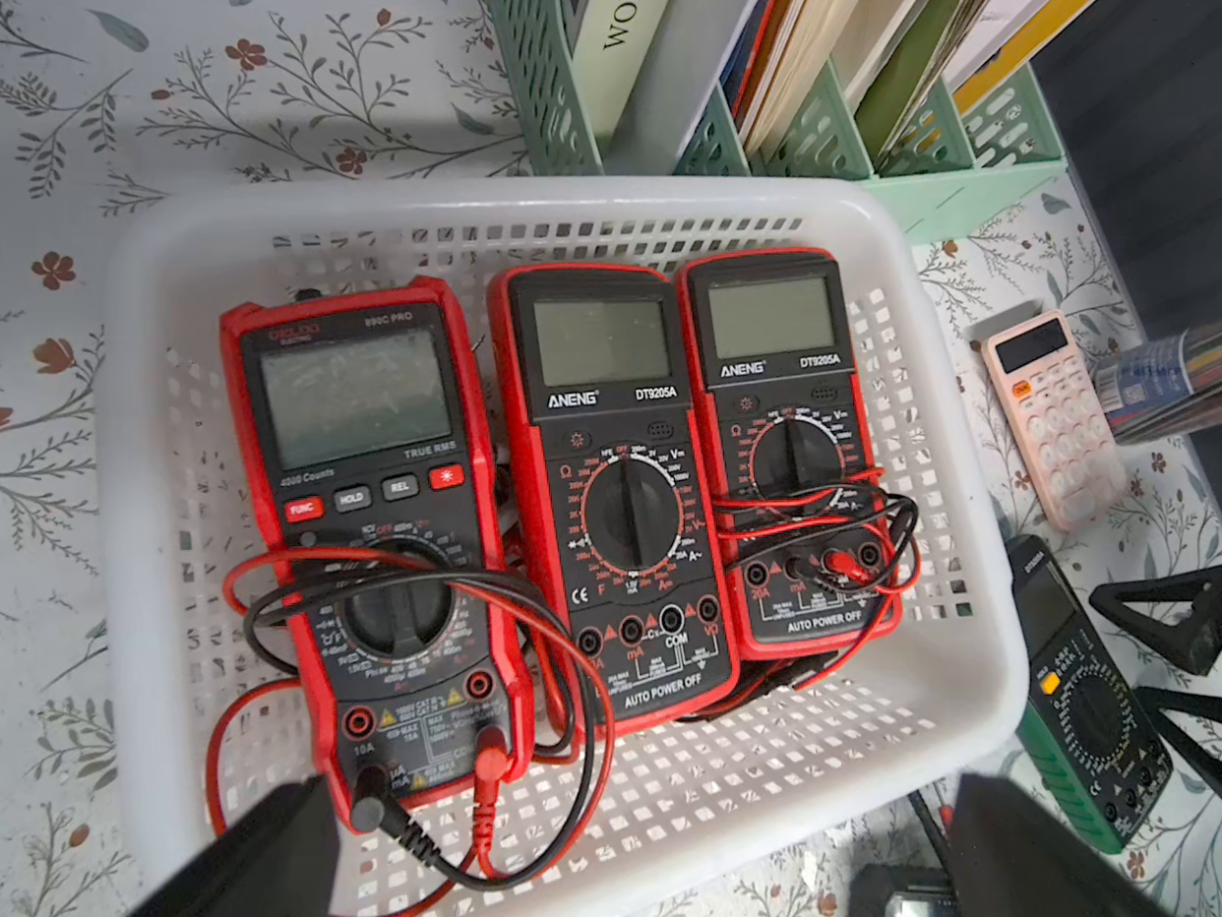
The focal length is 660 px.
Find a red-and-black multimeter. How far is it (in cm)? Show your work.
Location: (586, 330)
Edges: (519, 509), (703, 478)
Size in pixels = sqrt((703 - 519)^2 + (509 - 478)^2) = 187 px
True size: about 8.3 cm
Depth = focal length * true size / size in pixels = 660 * 8.3 / 187 = 29.3 cm
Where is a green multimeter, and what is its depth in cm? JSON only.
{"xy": [1084, 731], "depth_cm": 39.8}
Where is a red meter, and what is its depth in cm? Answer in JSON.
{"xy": [763, 301], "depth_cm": 32.7}
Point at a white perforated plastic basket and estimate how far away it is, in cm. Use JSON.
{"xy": [724, 789], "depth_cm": 27.4}
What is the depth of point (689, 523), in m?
0.291
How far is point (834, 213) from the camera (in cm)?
33.9
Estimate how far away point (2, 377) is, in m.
0.294
